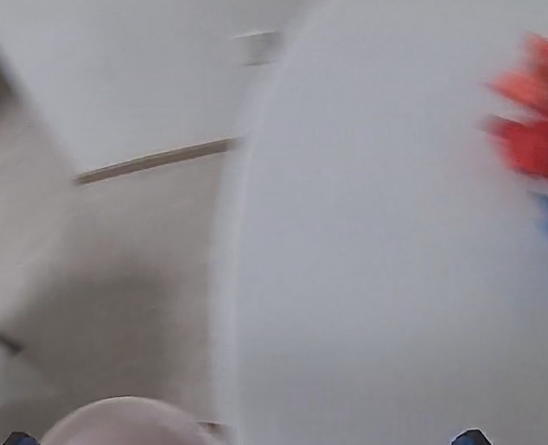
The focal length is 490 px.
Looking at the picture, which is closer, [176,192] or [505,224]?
[505,224]

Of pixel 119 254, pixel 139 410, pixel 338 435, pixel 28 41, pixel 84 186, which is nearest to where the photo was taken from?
pixel 338 435

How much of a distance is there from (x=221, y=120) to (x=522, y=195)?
115.3 cm

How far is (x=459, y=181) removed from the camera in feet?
1.025

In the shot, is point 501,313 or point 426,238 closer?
point 501,313

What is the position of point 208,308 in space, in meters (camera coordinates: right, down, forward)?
(-0.155, 0.202, 1.145)

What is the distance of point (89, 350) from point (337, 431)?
1042mm

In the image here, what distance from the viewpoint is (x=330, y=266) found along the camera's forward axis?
0.288 metres

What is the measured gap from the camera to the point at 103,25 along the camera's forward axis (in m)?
1.072

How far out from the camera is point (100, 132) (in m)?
1.353

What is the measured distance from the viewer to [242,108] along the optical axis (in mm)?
1345

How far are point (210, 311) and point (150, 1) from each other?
748mm

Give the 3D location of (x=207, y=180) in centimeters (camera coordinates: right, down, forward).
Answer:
(-18.8, -12.2, 139.8)

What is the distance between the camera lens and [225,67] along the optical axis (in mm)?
1227

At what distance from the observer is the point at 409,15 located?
444 mm

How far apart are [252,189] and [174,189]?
3.604 ft

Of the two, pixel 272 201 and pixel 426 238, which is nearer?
pixel 426 238

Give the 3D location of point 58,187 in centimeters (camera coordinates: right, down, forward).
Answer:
(-69.8, -13.1, 150.5)

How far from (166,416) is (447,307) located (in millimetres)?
356

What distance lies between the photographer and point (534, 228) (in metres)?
0.282

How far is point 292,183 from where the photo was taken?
330 mm

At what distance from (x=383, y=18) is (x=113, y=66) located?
915mm

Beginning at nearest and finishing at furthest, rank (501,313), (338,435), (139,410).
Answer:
(338,435) < (501,313) < (139,410)
